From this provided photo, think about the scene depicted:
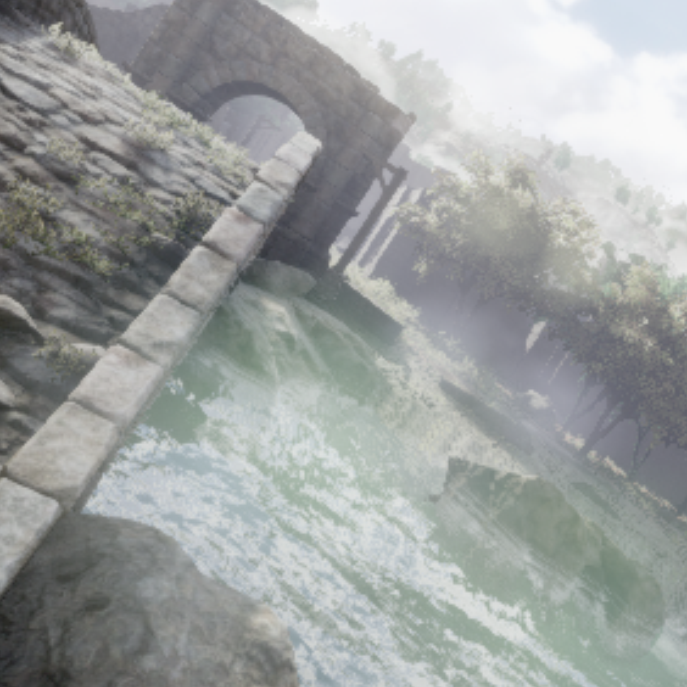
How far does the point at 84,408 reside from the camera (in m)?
4.83

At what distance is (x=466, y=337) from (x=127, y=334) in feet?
127

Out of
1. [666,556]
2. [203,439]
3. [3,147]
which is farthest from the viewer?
[666,556]

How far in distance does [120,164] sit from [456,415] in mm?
17954

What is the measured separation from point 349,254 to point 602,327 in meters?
12.7

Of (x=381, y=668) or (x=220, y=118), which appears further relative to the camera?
(x=220, y=118)

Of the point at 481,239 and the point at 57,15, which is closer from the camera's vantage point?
the point at 57,15

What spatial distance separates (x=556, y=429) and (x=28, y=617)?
105ft

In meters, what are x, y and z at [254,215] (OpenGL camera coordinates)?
(-0.72, 1.16, -7.24)

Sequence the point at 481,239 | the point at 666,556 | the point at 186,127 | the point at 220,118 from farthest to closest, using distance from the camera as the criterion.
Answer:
the point at 220,118 → the point at 481,239 → the point at 666,556 → the point at 186,127

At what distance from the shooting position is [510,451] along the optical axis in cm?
2504

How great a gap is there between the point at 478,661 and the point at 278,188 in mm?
8500

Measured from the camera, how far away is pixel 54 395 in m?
5.75

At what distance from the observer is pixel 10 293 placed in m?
6.17

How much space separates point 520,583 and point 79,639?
482 inches

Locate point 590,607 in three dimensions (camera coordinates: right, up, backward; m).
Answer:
(5.49, -5.81, -16.70)

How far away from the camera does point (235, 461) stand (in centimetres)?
1459

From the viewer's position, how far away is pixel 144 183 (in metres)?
7.99

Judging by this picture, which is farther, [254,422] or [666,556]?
[666,556]

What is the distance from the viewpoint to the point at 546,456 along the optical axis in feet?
88.5

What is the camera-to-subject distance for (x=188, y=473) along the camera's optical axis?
506 inches

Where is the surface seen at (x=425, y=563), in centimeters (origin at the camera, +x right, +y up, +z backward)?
(175, -439, -1589)

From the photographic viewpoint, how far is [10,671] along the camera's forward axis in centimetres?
458
